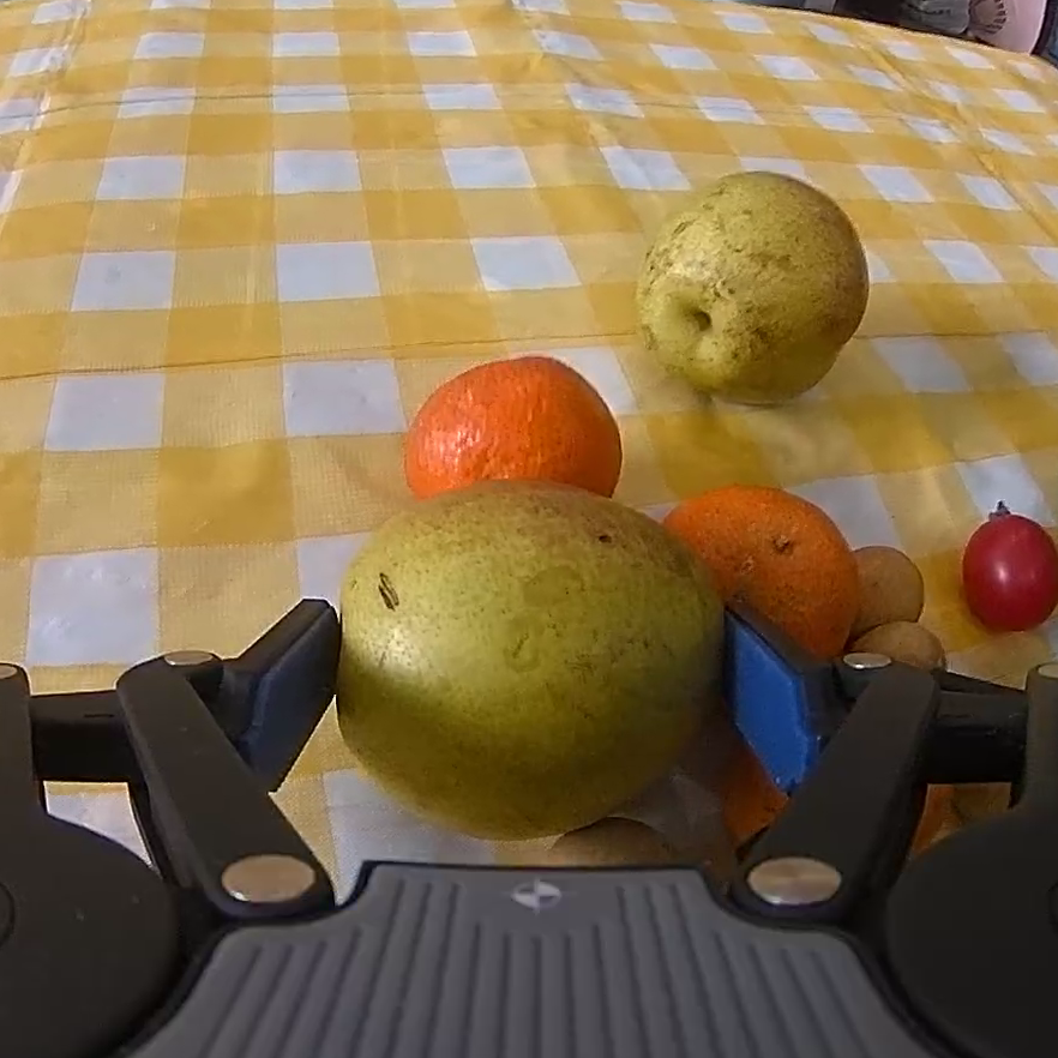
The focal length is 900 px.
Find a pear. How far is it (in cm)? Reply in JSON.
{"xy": [753, 290], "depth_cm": 21.0}
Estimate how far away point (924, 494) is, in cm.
23.7
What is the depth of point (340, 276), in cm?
26.1
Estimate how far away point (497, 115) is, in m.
0.345
